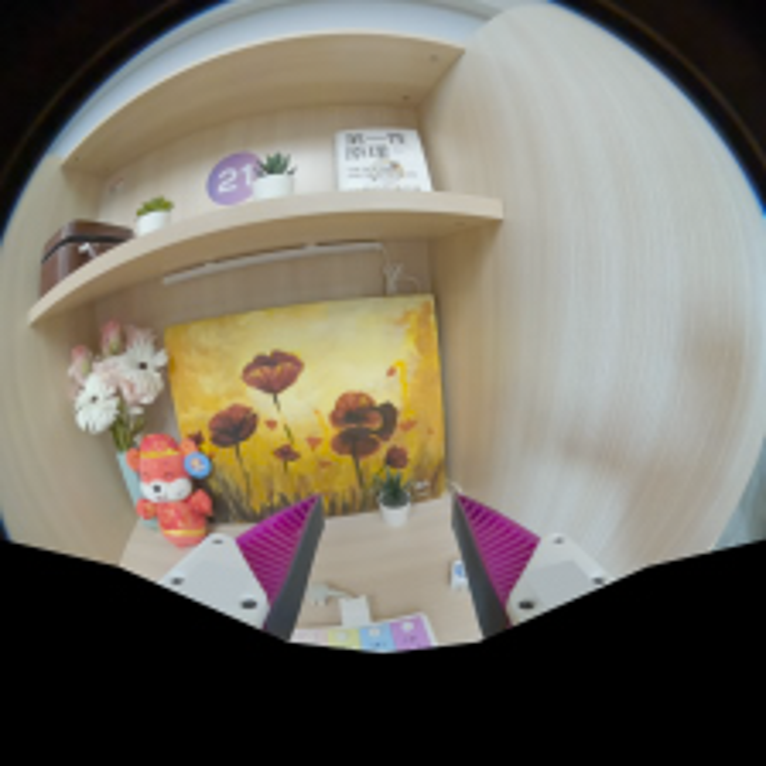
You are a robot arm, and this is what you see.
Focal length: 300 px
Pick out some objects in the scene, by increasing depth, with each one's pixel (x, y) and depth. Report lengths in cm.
1. white plastic adapter: [559, 572]; 6.9 cm
2. white plastic adapter: [217, 572]; 7.1 cm
3. small potted succulent: [275, 176]; 28.1 cm
4. white plastic adapter: [353, 610]; 31.3 cm
5. white book: [367, 155]; 39.8 cm
6. red plush toy: [165, 470]; 40.1 cm
7. purple round sign: [230, 182]; 40.1 cm
8. yellow poppy painting: [326, 398]; 49.9 cm
9. small potted succulent: [391, 487]; 50.5 cm

